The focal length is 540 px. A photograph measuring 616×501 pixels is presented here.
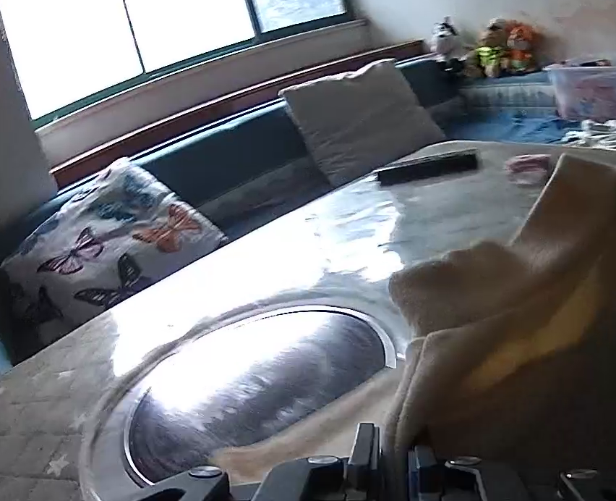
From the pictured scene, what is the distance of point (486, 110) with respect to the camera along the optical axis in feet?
8.01

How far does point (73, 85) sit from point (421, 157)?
7.610 feet

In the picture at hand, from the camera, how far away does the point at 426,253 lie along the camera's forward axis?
0.55 metres

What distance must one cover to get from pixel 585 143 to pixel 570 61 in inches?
24.63

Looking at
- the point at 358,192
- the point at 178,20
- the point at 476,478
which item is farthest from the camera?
the point at 178,20

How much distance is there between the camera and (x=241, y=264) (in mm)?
681

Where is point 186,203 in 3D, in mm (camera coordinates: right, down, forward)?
(-472, -188, 2047)

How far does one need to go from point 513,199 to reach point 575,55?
195.0 cm

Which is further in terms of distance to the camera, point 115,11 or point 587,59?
point 115,11

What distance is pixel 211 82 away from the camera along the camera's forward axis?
9.113ft

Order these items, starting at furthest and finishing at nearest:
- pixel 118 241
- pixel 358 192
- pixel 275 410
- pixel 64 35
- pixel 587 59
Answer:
1. pixel 64 35
2. pixel 587 59
3. pixel 118 241
4. pixel 358 192
5. pixel 275 410

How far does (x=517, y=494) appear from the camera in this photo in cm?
8.4

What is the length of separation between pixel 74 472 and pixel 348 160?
6.343ft

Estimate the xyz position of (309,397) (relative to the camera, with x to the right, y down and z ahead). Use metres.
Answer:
(-0.001, 0.108, 0.388)

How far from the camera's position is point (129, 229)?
1684 millimetres

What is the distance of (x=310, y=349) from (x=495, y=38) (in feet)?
7.83

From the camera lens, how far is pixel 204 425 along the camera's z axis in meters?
0.40

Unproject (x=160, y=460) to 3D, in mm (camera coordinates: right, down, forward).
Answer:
(-116, 154, 373)

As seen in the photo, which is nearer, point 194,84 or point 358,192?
point 358,192

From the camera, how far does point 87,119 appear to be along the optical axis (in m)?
2.48

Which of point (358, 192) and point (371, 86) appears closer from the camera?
point (358, 192)

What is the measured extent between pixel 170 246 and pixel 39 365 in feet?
3.63

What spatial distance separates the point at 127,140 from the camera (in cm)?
226.0
